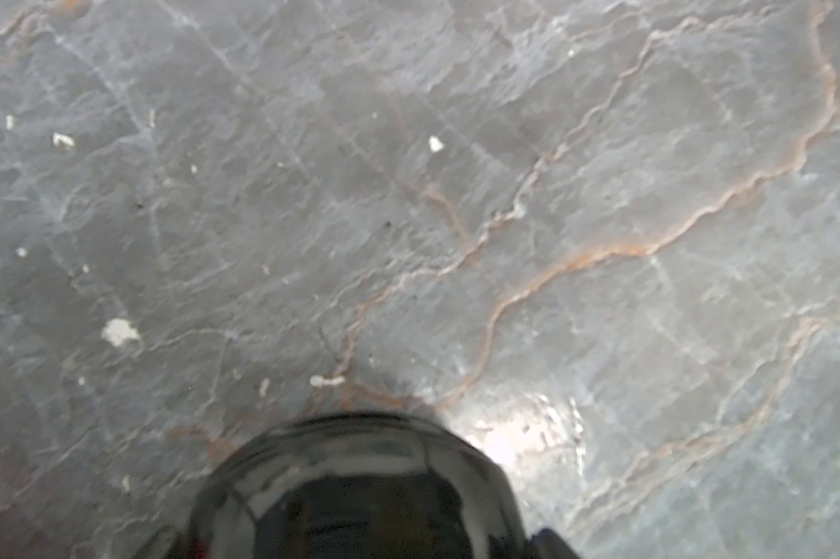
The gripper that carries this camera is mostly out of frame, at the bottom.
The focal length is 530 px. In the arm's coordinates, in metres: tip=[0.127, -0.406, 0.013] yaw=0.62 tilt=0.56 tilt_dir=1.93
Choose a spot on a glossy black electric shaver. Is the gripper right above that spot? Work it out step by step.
Glossy black electric shaver: pixel (356, 553)
Going straight down, the gripper lands at: (357, 545)
Error right in the image ≈ -0.004 m
Error up in the image ≈ 0.009 m
Image right, in the arm's axes = (cos(yaw), sin(yaw)) = (cos(0.62), sin(0.62)) = (0.814, 0.581)
Image up, in the arm's axes = (-sin(yaw), cos(yaw)) = (-0.581, 0.814)
Move = error right · image right + error up · image up = -0.004 · (0.814, 0.581) + 0.009 · (-0.581, 0.814) = (-0.008, 0.005) m
Goal = tip + move = (0.127, -0.406) + (-0.008, 0.005) = (0.119, -0.401) m
Length of the move = √((-0.008)² + 0.005²) = 0.009 m
Lined up (within 0.02 m)? 0.009 < 0.02, so yes
